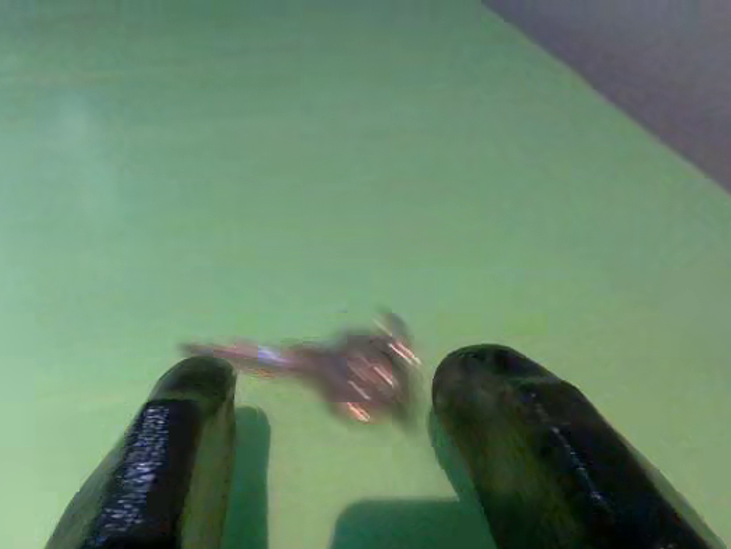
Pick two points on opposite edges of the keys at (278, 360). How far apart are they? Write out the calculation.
Actual size ~ 5.6 cm
Edges: (184, 354), (416, 370)
Apparent size = sqrt((416 - 184)**2 + (370 - 354)**2) = 233 px
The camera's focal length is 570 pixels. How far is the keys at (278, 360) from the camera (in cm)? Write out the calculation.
Distance = focal length * actual size / apparent size = 570 * 5.6 / 233 = 13.7 cm
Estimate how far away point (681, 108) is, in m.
0.229
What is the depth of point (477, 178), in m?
0.201
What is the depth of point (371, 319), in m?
0.145
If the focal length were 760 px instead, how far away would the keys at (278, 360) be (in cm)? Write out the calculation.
Distance = focal length * actual size / apparent size = 760 * 5.6 / 233 = 18.3 cm
